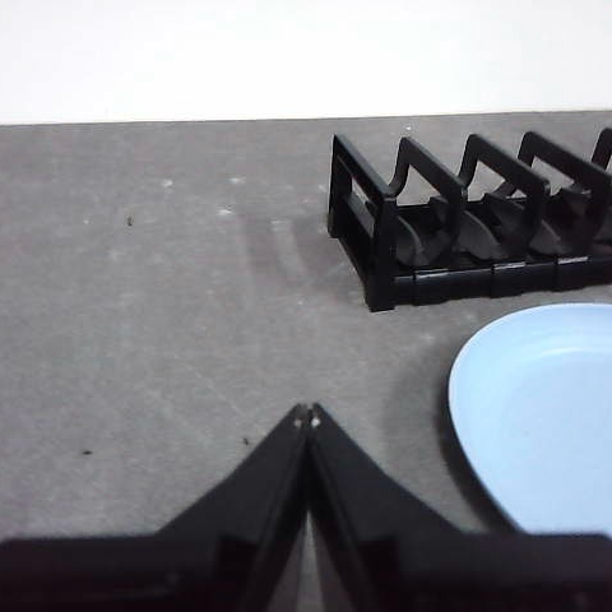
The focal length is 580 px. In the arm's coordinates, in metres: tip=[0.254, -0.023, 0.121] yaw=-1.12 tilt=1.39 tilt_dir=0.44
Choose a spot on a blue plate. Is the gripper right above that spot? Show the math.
Blue plate: pixel (592, 422)
Where the gripper would land: below the picture
Gap right in the picture ~ 0.147 m
Gap up in the picture ~ 0.116 m
Picture right, in the arm's axes = (cos(yaw), sin(yaw)) = (cos(-1.12), sin(-1.12)) = (0.436, -0.900)
Picture up, in the arm's axes = (-sin(yaw), cos(yaw)) = (0.900, 0.436)
Move = gap right * picture right + gap up * picture up = 0.147 * (0.436, -0.900) + 0.116 * (0.900, 0.436) = (0.168, -0.082) m
New position = tip + move = (0.254, -0.023) + (0.168, -0.082) = (0.422, -0.105) m
Distance to move = sqrt(0.168**2 + (-0.082)**2) = 0.187 m
Lined up (within 0.02 m)? 0.187 >= 0.02, so no
